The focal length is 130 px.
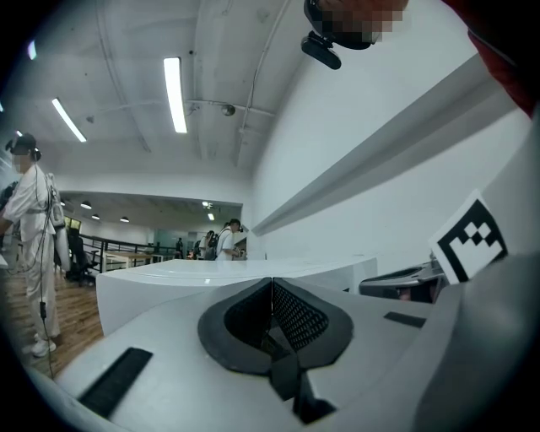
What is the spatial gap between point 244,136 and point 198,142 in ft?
3.719

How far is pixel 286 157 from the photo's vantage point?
124.3 cm

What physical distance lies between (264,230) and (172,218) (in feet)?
11.488

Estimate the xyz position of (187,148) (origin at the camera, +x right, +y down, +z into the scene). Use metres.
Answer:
(-1.989, -1.587, 2.528)

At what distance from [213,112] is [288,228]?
2187 millimetres

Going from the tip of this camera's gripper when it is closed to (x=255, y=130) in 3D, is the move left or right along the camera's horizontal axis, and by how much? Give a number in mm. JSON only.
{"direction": "left", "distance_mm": 287}

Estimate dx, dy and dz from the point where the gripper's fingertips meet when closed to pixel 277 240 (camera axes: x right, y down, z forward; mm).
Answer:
(75, 284, 1595)

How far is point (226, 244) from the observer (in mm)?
1746

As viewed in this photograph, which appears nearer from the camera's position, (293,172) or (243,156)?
(293,172)

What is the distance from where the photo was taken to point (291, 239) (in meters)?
1.344

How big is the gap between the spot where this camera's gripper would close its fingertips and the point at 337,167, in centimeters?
73.4

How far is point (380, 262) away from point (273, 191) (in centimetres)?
125.0

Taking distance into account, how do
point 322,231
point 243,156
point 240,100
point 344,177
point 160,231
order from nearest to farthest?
point 344,177 < point 322,231 < point 240,100 < point 243,156 < point 160,231

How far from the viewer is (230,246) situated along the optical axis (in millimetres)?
1772

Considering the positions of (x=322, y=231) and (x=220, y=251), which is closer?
(x=322, y=231)

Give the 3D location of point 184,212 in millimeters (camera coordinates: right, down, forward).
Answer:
(-2943, -102, 3848)

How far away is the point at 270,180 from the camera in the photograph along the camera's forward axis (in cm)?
167.8

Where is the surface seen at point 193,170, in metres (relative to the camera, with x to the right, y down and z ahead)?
(-1.798, -1.052, 2.609)

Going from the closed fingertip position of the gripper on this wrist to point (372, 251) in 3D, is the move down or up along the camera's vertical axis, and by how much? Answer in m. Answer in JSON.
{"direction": "down", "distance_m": 0.129}

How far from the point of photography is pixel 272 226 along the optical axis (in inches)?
74.47

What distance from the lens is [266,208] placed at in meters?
1.754

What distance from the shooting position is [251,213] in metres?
2.828

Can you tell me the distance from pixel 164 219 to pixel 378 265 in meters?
5.150

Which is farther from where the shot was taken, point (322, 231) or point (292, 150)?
point (292, 150)

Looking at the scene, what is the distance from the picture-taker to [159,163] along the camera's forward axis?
2338 millimetres

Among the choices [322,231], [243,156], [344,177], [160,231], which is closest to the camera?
[344,177]

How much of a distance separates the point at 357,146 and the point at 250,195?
2.608 meters
